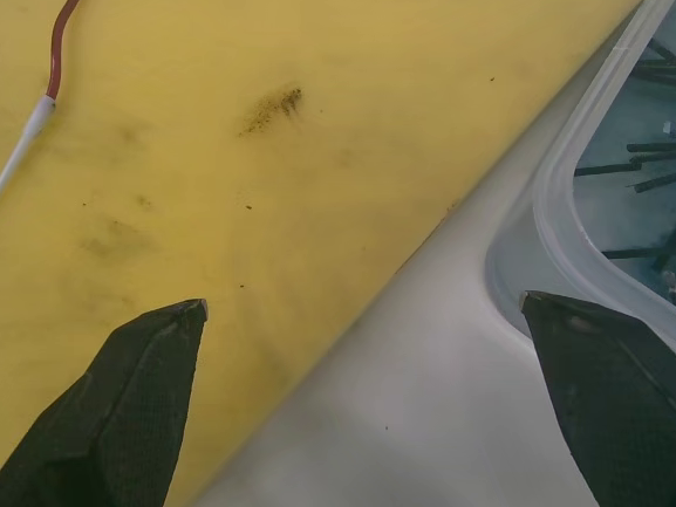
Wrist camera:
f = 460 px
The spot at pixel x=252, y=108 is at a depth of 15.7 centimeters.
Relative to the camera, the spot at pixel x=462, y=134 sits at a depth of 15.8 centimeters.
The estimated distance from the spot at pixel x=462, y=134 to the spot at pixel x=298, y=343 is 9.0 centimeters.
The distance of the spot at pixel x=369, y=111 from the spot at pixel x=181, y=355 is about 10.7 centimeters.
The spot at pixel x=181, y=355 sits 8.6 centimeters from the camera.
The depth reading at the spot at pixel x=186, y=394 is 9.0 centimeters.
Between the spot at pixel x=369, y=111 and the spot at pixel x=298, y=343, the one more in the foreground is the spot at pixel x=298, y=343.
